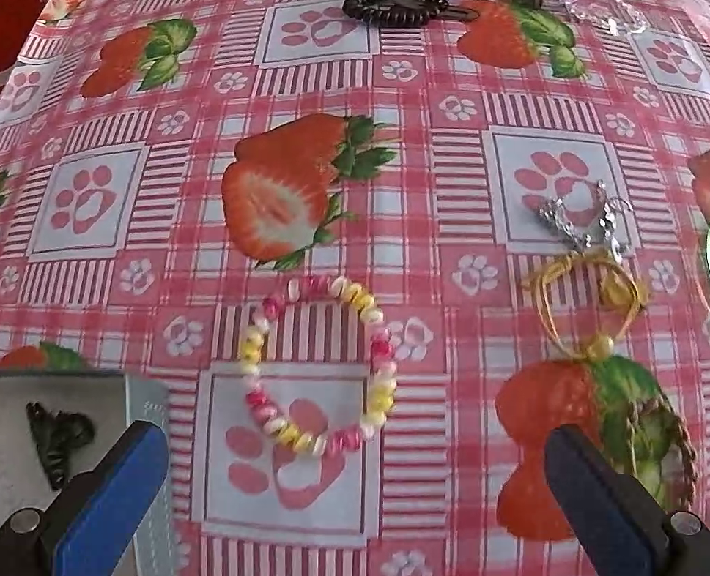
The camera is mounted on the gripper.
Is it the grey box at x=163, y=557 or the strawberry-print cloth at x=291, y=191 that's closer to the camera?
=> The grey box.
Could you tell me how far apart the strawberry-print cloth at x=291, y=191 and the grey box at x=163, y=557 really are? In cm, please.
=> Approx. 17.0 centimeters.
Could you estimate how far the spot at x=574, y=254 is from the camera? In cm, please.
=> Approx. 18.4 centimeters.
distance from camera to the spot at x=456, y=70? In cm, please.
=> Approx. 23.1 centimeters.
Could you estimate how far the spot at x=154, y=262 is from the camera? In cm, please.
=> Approx. 20.1 centimeters.
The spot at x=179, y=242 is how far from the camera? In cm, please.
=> Approx. 20.4 centimeters.
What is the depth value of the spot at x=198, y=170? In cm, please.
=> Approx. 21.7 centimeters.
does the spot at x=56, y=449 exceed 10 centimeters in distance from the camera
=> Yes.
